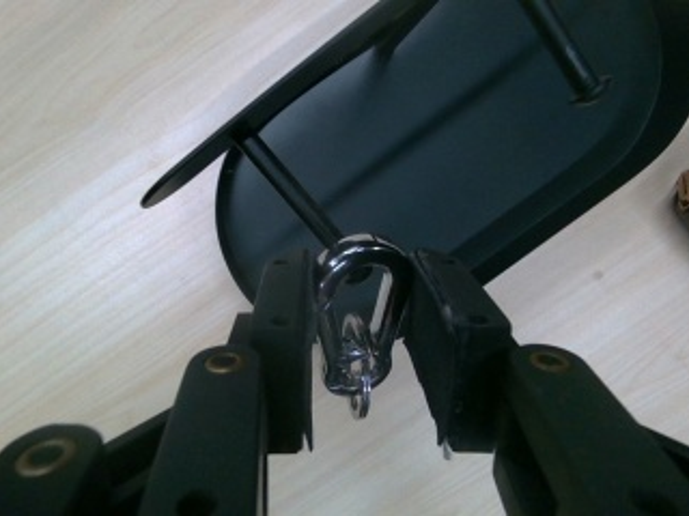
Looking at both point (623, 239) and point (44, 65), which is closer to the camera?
point (44, 65)

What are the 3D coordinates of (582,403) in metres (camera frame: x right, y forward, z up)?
(0.031, 0.063, -0.019)

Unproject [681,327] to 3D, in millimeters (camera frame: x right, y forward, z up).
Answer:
(221, 319, -46)

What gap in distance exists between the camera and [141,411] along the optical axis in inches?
11.03

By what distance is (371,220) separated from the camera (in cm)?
28.3

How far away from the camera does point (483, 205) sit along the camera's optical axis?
11.44 inches

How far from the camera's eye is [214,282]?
276mm

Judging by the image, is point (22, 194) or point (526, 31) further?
point (526, 31)

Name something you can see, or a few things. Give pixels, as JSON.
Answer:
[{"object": "bar", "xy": [289, 89]}, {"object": "peg", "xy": [291, 194]}, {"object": "silver snap clasp", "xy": [358, 312]}]

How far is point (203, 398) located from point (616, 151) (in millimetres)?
311

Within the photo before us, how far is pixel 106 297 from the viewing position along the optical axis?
0.883ft

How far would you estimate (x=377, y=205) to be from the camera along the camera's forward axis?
28.2cm

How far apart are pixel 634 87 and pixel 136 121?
29.7cm

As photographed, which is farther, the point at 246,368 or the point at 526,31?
the point at 526,31

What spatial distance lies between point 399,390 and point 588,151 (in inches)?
7.42

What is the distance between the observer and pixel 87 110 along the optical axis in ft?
0.839

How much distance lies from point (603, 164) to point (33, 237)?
345mm

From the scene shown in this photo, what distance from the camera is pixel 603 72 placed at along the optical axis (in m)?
0.290
